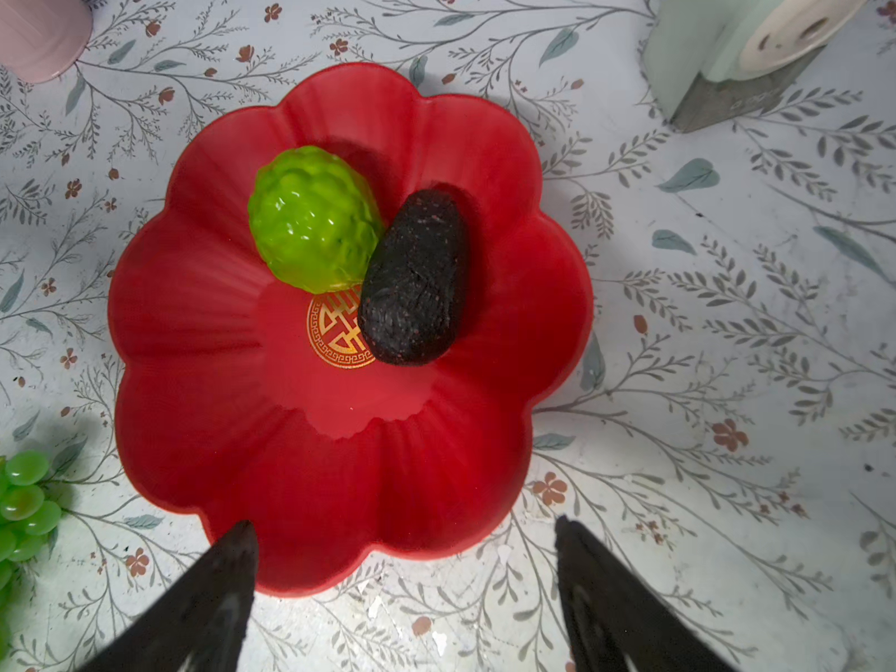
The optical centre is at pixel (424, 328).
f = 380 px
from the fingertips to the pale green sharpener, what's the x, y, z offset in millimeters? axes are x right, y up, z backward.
(145, 166, -74)
